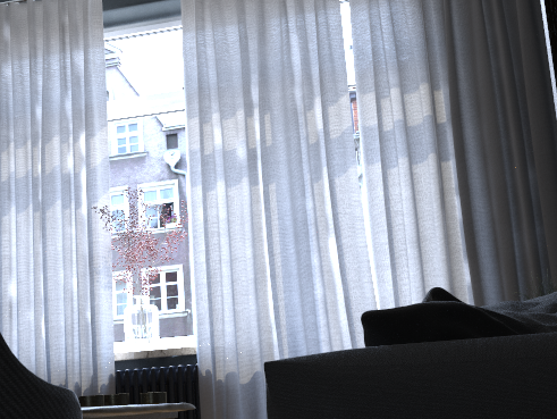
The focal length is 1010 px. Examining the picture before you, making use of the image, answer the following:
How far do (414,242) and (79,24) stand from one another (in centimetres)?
216

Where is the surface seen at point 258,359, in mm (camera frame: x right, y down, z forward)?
(-98, 713, 4826)

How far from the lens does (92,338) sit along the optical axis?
500cm

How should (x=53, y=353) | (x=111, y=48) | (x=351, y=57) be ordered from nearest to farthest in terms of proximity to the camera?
(x=53, y=353), (x=351, y=57), (x=111, y=48)

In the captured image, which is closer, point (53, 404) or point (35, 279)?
point (53, 404)

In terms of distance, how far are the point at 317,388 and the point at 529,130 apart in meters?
3.51

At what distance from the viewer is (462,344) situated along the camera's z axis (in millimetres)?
1490

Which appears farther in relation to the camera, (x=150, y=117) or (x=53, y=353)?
(x=150, y=117)

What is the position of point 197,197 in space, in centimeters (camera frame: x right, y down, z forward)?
(-40, -6, 503)

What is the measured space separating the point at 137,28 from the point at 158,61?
0.23 meters

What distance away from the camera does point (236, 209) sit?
494 centimetres

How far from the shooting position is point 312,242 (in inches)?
190

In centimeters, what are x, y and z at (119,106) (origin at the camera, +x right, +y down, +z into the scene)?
(-90, -58, 564)

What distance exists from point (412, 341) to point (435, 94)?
3279mm

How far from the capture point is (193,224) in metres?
5.01

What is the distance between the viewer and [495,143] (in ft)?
15.3

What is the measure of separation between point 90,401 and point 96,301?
8.48ft

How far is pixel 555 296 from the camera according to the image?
203 cm

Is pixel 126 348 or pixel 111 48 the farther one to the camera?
pixel 111 48

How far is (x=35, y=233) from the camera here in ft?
17.0

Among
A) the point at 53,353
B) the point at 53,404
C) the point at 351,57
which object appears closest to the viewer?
the point at 53,404

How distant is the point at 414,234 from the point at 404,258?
13cm

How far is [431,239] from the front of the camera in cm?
469
